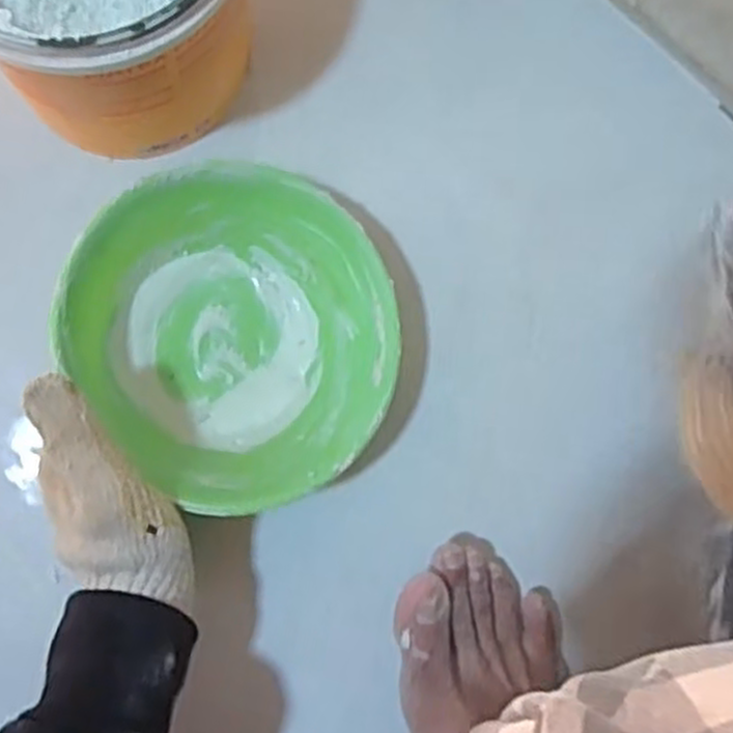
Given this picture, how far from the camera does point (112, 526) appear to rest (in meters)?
0.36

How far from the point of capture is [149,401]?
1.435 feet

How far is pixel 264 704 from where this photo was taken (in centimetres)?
47.6

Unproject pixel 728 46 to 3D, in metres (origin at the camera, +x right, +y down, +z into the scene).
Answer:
(0.205, -0.185, 0.475)

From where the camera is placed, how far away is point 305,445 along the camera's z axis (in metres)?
0.43

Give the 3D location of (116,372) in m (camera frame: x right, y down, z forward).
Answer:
(-0.133, 0.002, 0.430)

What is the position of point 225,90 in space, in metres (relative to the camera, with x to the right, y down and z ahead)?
(-0.082, -0.162, 0.457)

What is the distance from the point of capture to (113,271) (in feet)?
1.34

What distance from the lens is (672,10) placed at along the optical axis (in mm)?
483

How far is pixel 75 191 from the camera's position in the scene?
492 mm

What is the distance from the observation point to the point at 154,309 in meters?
0.45

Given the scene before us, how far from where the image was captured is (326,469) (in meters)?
0.41

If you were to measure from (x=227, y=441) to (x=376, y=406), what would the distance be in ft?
0.28
